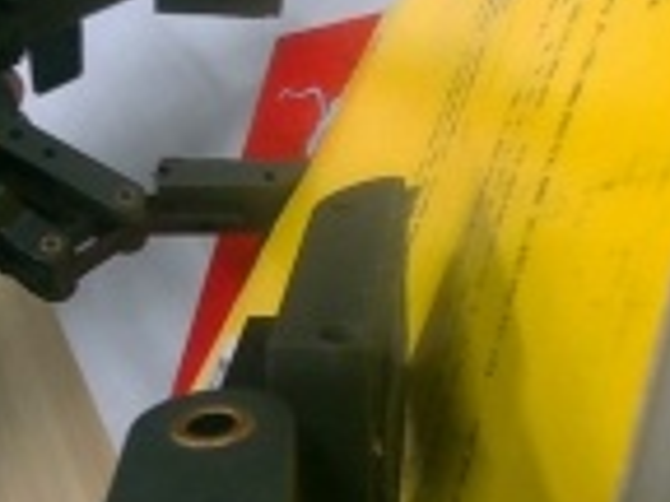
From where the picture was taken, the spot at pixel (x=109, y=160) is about 15.0 in away.
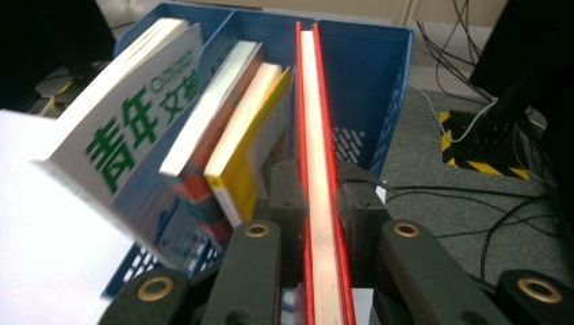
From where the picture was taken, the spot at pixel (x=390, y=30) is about 10.1 in away.
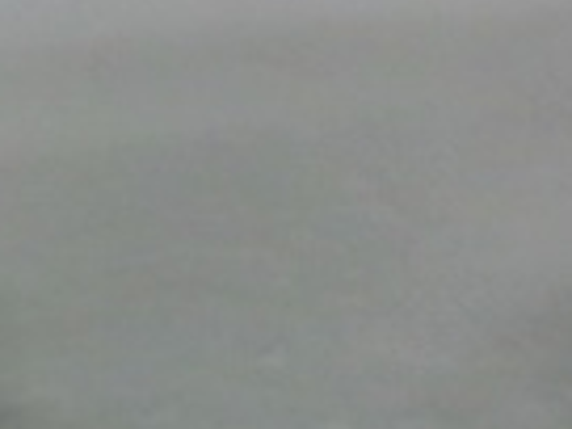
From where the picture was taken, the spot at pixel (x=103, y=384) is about 4.1 in away.
